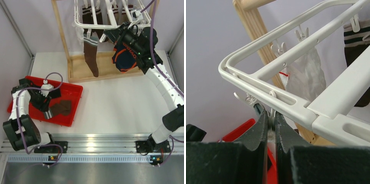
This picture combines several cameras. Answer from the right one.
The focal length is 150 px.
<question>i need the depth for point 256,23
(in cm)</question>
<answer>around 35.5 cm</answer>
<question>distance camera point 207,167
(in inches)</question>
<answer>around 1.2 in</answer>
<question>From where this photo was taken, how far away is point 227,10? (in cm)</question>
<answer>around 66.8 cm</answer>
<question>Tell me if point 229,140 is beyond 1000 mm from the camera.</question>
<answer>no</answer>
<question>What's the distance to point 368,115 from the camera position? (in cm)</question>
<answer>around 56.1 cm</answer>
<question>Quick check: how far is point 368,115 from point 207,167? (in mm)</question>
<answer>around 643 mm</answer>
